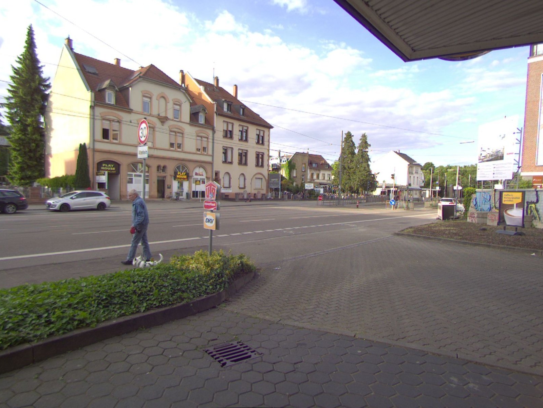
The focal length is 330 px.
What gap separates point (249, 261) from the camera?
8.15 meters

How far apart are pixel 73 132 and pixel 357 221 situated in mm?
29902

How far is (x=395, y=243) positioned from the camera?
1119 cm

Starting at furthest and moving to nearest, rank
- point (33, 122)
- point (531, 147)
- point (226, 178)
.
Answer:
point (226, 178) > point (33, 122) > point (531, 147)

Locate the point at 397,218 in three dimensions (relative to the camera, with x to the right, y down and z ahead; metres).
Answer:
(8.39, 0.91, 22.73)

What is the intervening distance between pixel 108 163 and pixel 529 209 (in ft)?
111

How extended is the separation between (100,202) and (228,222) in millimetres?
14223

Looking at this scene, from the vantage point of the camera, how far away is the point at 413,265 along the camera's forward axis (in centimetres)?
782

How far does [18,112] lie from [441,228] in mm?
44190

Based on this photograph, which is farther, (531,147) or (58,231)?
(531,147)

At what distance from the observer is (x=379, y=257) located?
28.6 ft

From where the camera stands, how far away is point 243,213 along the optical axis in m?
22.8

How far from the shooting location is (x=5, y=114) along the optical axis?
36618 millimetres

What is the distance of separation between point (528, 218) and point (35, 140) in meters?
47.3

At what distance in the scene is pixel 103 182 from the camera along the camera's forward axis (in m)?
36.5

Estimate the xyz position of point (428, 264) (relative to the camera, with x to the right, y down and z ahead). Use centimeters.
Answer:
(367, 135, 802)

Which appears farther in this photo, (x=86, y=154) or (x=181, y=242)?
(x=86, y=154)

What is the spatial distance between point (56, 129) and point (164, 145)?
11.9 meters

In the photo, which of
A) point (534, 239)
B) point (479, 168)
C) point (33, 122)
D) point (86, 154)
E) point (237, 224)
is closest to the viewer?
point (534, 239)

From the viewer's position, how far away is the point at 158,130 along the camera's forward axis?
37682mm

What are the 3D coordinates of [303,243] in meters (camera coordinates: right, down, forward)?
(1.05, 1.27, 11.32)

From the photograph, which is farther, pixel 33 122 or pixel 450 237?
pixel 33 122

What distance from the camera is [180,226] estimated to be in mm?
14432
